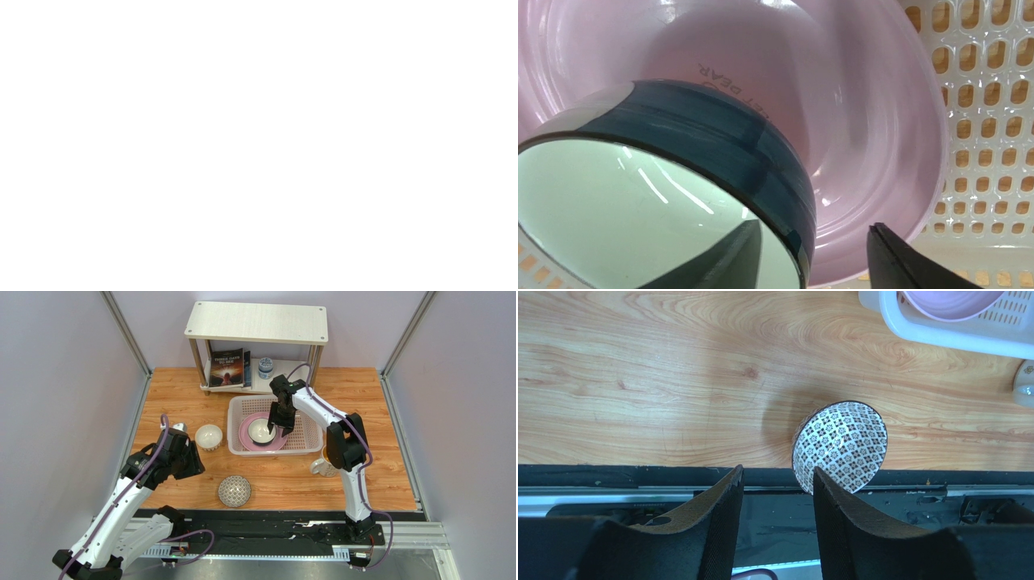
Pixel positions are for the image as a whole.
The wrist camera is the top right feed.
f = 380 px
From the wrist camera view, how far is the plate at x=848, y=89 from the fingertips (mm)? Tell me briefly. The plate at x=848, y=89 sits 58 millimetres from the gripper's fingertips.
